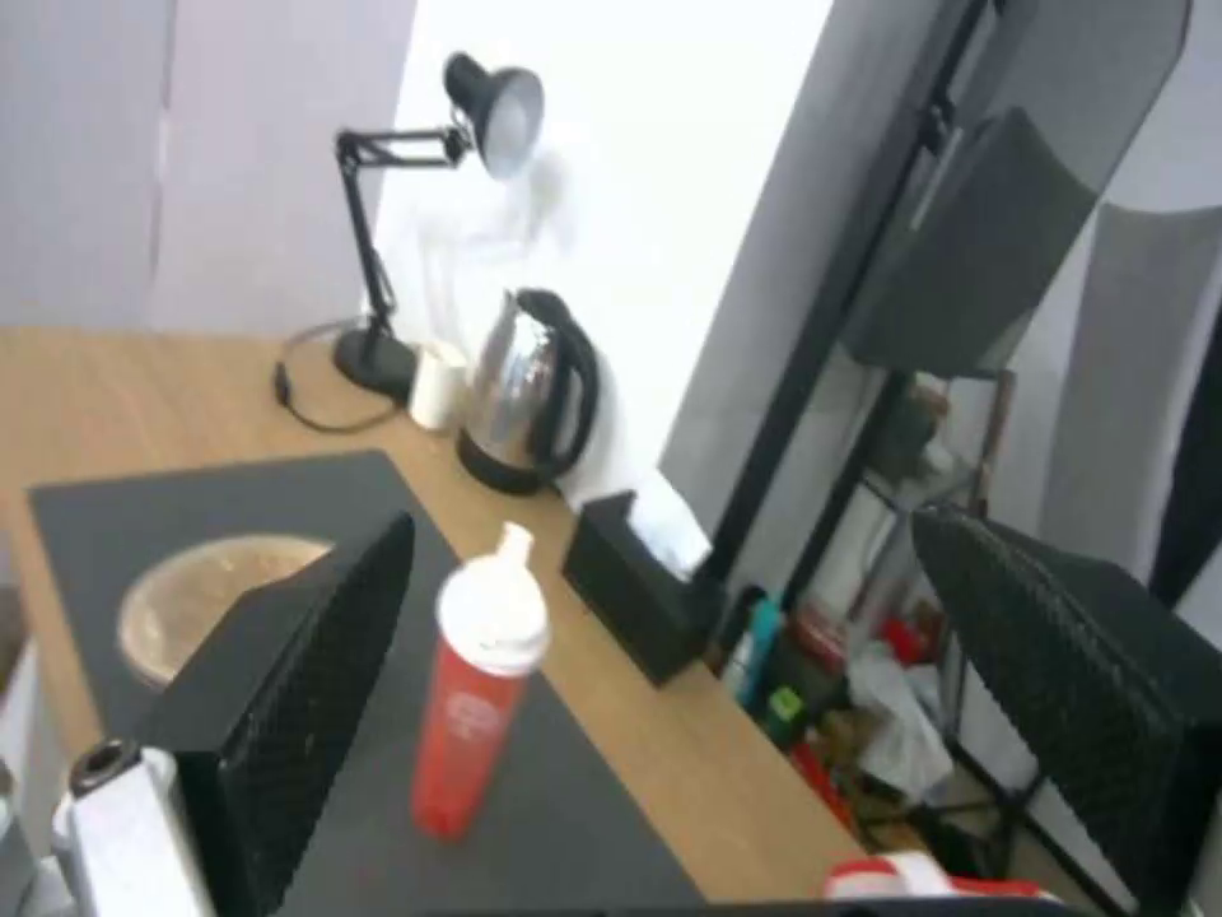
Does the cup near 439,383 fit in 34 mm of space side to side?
No
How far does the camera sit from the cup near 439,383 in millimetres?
Somewhere near 995 mm.
